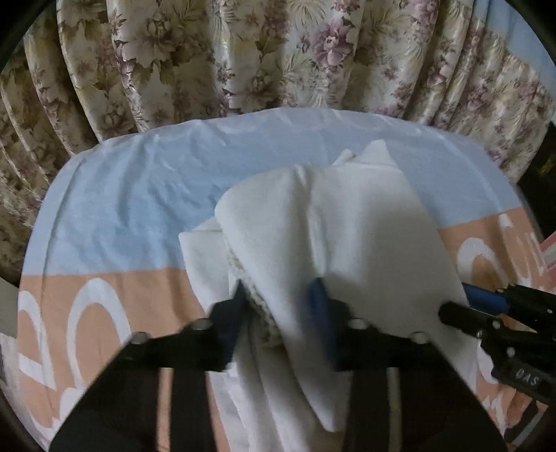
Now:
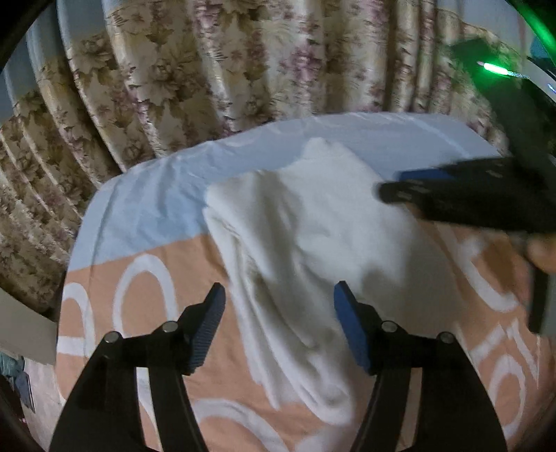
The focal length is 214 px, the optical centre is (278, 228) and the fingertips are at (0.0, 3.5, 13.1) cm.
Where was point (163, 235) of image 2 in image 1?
[121, 254]
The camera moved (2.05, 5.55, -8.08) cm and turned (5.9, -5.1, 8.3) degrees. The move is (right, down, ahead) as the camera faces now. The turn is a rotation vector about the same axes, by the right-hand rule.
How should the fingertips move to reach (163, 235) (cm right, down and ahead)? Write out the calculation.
Same point in image 1: (121, 254)
Lens distortion: too large to triangulate
Estimated depth ≈ 25.8 cm
Right of the camera ≈ -15.4 cm
Down from the camera ≈ 1.0 cm
Offset = (right, down, depth) − fingertips = (-15.4, 1.0, 25.8) − (0.0, 3.5, 13.1) = (-15.4, -2.5, 12.7) cm
Between the fingers? no
